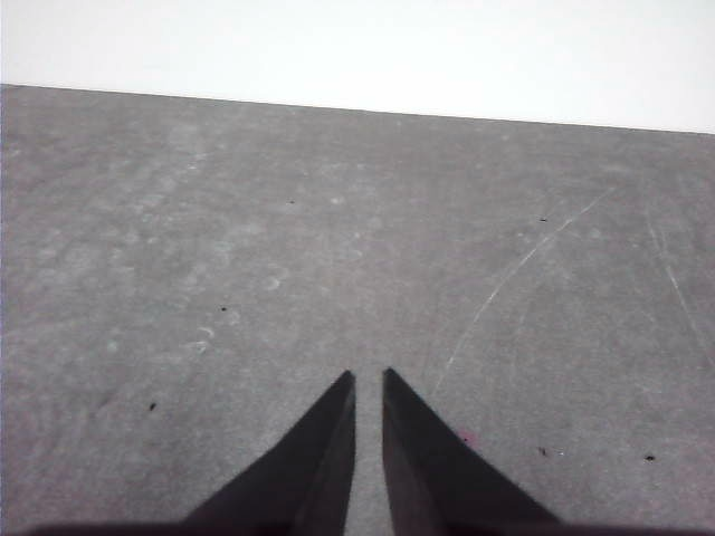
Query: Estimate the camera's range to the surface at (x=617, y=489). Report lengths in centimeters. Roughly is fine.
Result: Somewhere near 24 cm.
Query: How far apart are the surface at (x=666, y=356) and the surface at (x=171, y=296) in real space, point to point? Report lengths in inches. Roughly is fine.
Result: About 13 in, straight-line.
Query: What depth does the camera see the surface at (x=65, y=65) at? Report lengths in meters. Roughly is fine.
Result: 0.68 m.
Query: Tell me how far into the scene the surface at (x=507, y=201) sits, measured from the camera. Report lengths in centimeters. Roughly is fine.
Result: Somewhere near 48 cm.
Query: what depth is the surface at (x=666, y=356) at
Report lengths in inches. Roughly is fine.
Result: Approximately 12 in.
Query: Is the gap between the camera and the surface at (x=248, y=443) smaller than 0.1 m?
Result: No.
